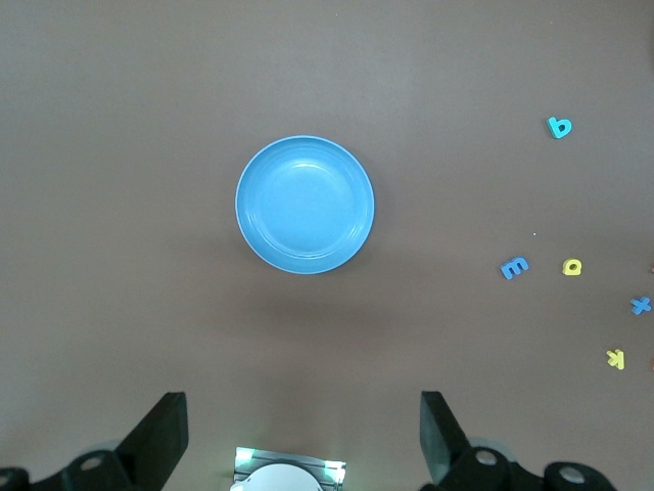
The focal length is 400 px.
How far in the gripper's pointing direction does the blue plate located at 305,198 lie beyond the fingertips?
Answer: Roughly 42.4 cm.
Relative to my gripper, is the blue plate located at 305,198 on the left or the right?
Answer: My answer: left.
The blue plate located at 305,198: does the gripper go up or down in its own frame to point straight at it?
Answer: Shift up.
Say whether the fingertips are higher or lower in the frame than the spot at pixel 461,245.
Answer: The fingertips are lower in the frame.
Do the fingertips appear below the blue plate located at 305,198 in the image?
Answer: Yes.
